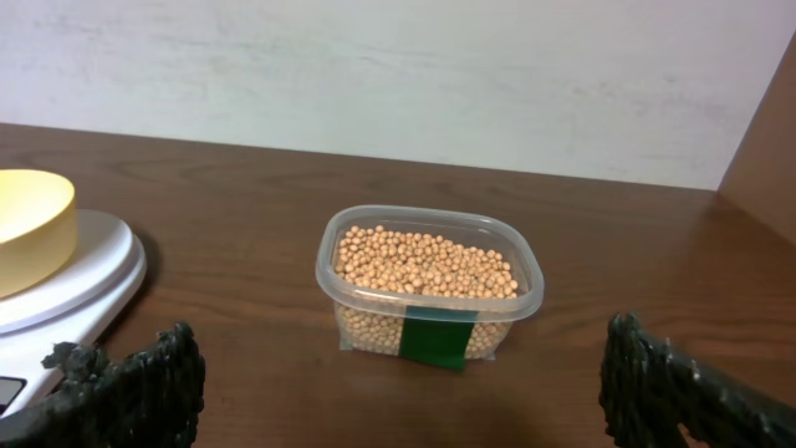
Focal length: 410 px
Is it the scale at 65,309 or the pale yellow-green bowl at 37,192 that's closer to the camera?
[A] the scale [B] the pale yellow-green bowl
A
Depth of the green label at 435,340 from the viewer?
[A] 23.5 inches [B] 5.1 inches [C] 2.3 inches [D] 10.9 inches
D
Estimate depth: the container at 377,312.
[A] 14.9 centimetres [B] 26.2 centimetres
B
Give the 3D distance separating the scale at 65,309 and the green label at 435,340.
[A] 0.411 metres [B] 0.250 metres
B
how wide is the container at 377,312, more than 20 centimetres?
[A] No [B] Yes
A
